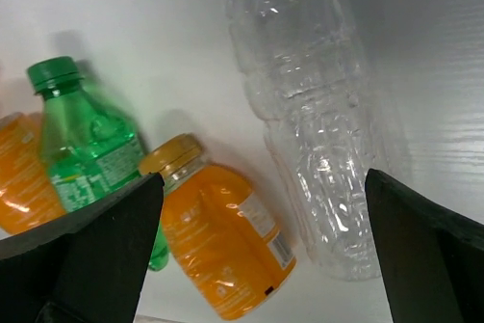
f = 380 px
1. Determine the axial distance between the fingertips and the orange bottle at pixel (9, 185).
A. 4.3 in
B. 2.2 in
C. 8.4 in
B. 2.2 in
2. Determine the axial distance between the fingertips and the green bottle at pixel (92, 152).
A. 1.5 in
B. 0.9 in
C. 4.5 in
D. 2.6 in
D. 2.6 in
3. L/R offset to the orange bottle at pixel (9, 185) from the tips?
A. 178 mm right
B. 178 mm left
B. 178 mm left
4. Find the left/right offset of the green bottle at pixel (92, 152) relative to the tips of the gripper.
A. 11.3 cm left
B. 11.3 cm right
A. 11.3 cm left
